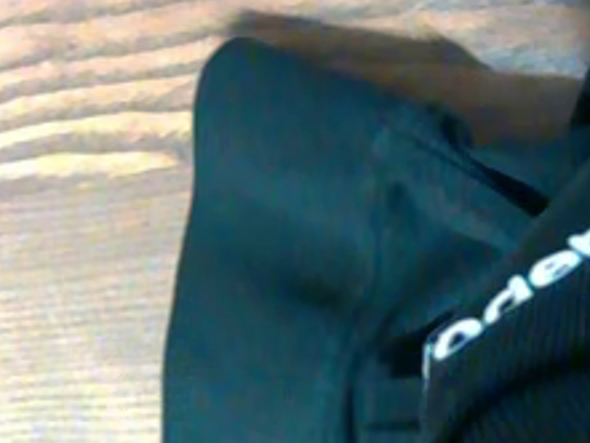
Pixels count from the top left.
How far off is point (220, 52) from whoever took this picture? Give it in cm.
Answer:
26.8 centimetres.
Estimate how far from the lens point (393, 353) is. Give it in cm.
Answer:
25.6 centimetres.
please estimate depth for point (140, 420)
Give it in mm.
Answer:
316 millimetres.
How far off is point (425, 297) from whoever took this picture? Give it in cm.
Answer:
24.8 centimetres.
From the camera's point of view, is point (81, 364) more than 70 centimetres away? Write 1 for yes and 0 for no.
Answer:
0
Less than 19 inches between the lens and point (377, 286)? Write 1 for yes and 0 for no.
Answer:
1
